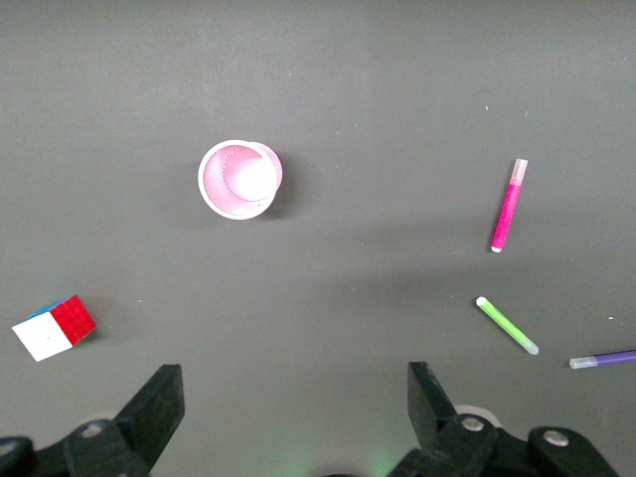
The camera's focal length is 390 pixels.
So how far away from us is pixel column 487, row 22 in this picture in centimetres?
48.2 cm

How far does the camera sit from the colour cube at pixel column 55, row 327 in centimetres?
52.6 cm

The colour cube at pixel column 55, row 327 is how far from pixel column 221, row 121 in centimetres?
36.3 cm

